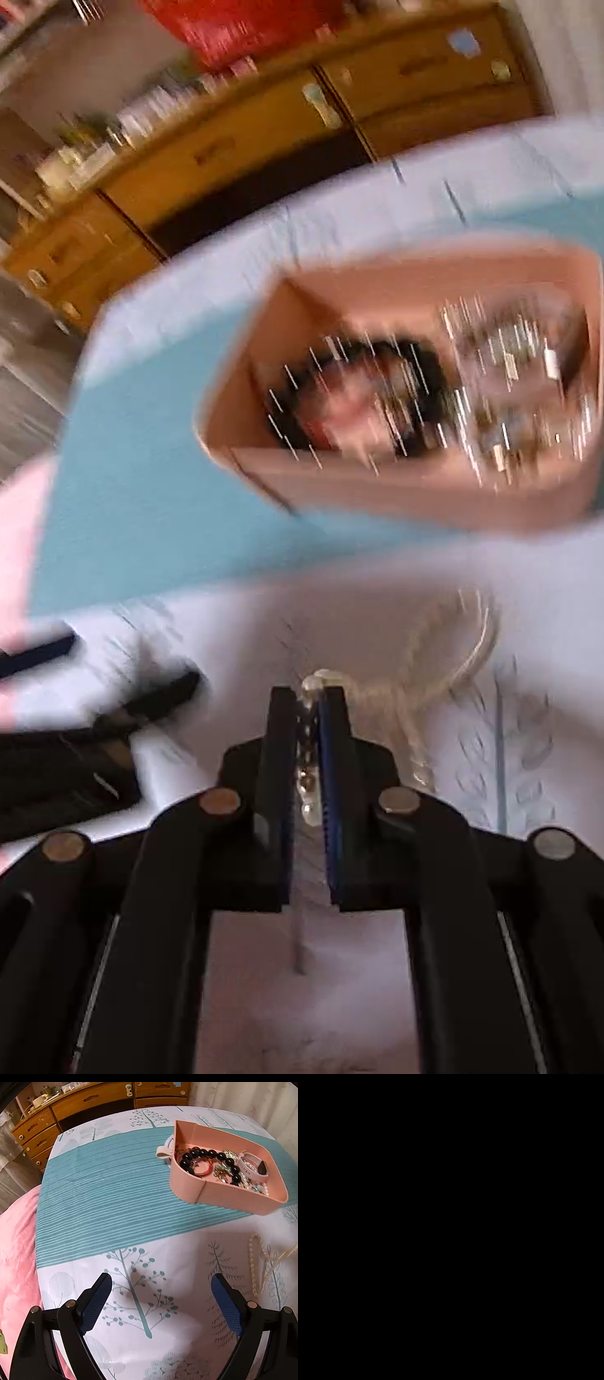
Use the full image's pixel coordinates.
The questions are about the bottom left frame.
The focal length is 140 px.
Give the depth of the pink tray at (x=234, y=1196) relative to the camera. In metres, please. Answer: ~0.140 m
Which of the pink watch at (x=255, y=1168) or the spot at pixel (x=280, y=1217) is the shorter distance from the camera? Answer: the spot at pixel (x=280, y=1217)
In this picture, how far from the camera is the spot at pixel (x=86, y=1315)? In metres, please. Answer: ~0.068 m
Need depth of the spot at pixel (x=59, y=1272) from the camera. In metres, please. Answer: ~0.152 m
Could you estimate how far the spot at pixel (x=254, y=1288) is from the camera? In metres, please. Answer: ~0.131 m
I want to know how far the spot at pixel (x=166, y=1272) is from the camera. In metres, please. Answer: ~0.147 m
What's the camera's distance to the spot at pixel (x=236, y=1127)? In metres, please. Answer: ~0.250 m
Report the depth value at the spot at pixel (x=80, y=1144). In metres, please. Answer: ~0.233 m
